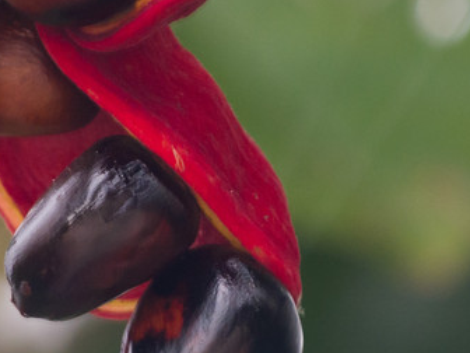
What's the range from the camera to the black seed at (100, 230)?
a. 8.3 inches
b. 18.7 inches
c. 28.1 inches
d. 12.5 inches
a
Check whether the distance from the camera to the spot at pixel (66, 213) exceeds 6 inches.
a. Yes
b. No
a
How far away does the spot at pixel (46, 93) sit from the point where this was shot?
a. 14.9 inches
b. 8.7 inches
b
